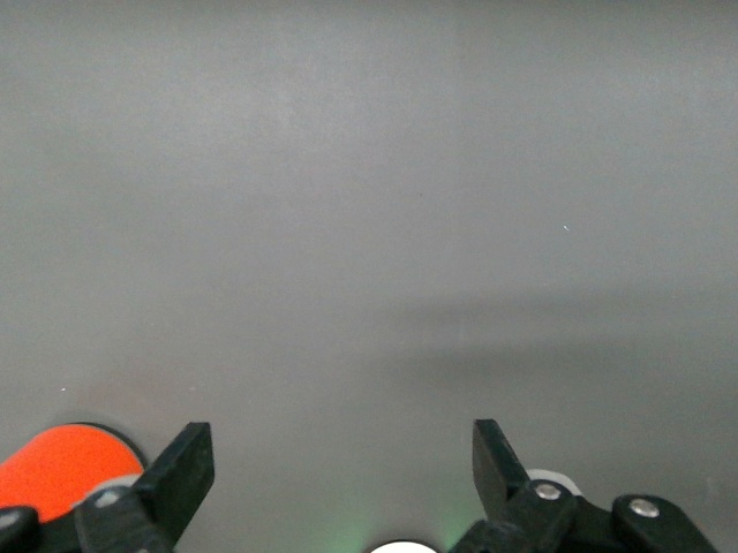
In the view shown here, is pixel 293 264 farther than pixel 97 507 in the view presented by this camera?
Yes

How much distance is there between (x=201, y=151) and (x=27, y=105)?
220 mm

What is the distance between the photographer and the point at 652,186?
0.561m

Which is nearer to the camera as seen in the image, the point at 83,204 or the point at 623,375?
the point at 83,204

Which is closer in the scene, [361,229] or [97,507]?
[97,507]

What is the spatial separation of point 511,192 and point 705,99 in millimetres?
254

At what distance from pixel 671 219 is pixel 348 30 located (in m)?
0.469

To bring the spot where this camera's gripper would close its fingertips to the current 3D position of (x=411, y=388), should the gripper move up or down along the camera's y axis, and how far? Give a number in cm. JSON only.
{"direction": "down", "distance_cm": 8.7}

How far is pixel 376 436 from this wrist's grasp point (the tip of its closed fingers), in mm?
501

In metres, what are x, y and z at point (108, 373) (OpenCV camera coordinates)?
(-0.372, 0.130, 0.625)

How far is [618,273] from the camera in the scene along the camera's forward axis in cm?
58.5

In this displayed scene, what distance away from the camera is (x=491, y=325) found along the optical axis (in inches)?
23.67

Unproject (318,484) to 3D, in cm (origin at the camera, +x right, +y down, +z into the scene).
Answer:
(-7.9, 30.0, 65.7)

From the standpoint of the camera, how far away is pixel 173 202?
57.4 cm

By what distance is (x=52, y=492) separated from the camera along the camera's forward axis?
617 mm

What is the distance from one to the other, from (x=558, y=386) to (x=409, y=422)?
0.699 ft

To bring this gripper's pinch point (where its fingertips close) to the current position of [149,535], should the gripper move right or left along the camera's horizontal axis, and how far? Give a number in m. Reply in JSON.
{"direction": "left", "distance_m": 0.034}

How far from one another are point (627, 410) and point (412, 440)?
0.307 meters

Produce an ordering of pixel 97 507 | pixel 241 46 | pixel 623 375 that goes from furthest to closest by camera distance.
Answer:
pixel 623 375 > pixel 241 46 > pixel 97 507

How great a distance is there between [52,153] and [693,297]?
2.804 ft

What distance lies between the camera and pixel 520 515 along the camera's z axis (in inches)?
4.01

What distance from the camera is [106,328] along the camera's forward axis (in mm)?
611

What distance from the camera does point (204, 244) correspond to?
1.920 ft

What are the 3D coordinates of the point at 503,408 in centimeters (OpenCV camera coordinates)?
(18.4, 17.9, 62.6)

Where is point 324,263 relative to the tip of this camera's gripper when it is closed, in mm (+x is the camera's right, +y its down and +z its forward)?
(-53, -86, 424)

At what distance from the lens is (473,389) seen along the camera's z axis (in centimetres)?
62.1

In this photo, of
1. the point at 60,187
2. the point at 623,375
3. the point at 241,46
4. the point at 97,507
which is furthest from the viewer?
the point at 623,375
